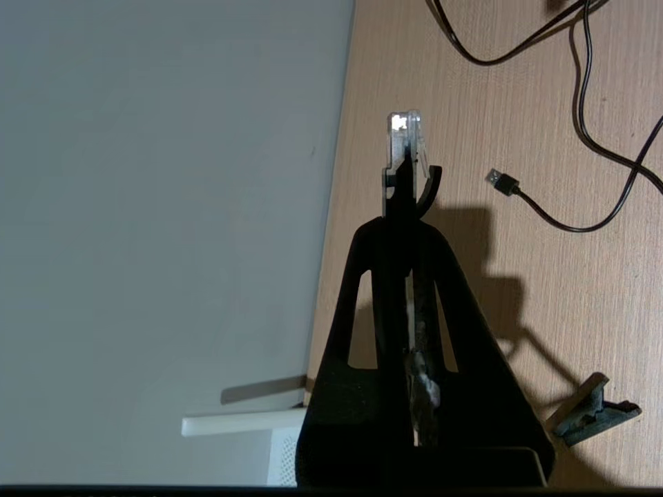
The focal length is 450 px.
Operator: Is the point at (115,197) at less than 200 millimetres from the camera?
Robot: No.
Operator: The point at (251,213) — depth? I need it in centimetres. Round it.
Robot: 42 centimetres.
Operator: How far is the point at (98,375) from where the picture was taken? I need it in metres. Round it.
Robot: 0.31 metres.
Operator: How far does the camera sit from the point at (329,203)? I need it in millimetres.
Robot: 523 millimetres.
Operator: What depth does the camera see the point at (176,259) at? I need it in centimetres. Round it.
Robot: 36 centimetres.
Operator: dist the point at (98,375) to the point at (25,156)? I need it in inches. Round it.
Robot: 6 inches.
